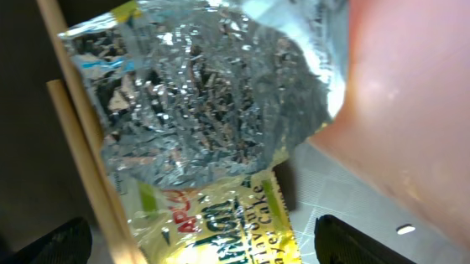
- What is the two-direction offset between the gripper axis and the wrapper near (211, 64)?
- Move 3 mm right and 55 mm up.
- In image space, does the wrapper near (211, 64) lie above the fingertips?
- Yes.
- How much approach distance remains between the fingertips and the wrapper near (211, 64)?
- That'd be 12 mm.
